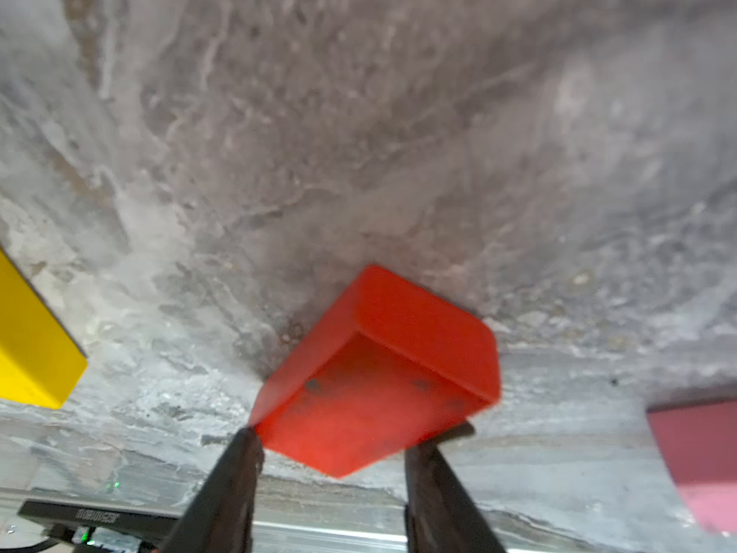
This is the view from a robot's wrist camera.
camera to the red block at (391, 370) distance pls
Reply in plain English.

From where the picture was taken, the red block at (391, 370) is about 0.065 meters away.

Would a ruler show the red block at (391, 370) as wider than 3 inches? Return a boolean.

False

